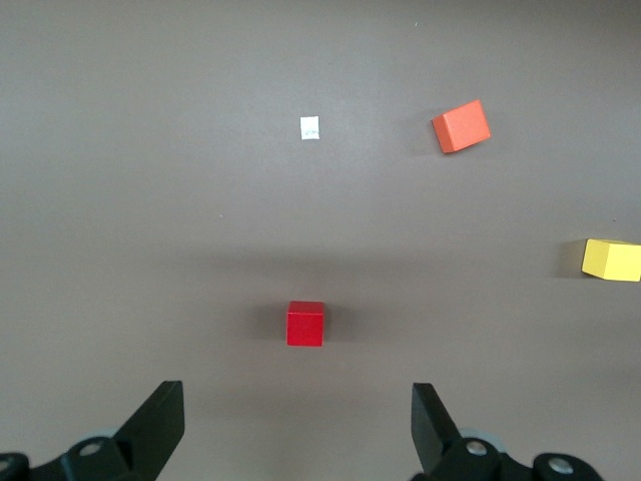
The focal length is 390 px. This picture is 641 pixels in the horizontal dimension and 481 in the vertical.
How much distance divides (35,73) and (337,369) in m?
0.579

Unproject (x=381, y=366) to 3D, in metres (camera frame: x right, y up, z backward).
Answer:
(0.086, -0.182, -0.583)

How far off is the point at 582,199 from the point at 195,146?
0.542 m

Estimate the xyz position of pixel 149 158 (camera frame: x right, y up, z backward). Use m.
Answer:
(-0.237, 0.117, -0.527)

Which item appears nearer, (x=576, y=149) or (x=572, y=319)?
(x=576, y=149)

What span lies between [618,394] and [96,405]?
0.803m

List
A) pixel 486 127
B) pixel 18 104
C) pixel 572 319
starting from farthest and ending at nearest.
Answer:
pixel 572 319
pixel 18 104
pixel 486 127

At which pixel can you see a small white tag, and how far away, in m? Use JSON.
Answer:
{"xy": [309, 129], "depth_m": 0.523}

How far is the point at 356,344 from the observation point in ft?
1.892

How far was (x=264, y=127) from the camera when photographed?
0.522 meters

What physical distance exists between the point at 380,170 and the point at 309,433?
0.413m

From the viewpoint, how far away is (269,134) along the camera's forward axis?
52.3cm

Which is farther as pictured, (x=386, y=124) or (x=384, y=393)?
(x=384, y=393)

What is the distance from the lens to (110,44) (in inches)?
19.73

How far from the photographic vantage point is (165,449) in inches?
5.18

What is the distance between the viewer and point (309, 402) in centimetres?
59.2

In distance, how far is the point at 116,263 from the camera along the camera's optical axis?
552 millimetres

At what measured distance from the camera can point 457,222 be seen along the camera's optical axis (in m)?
0.546
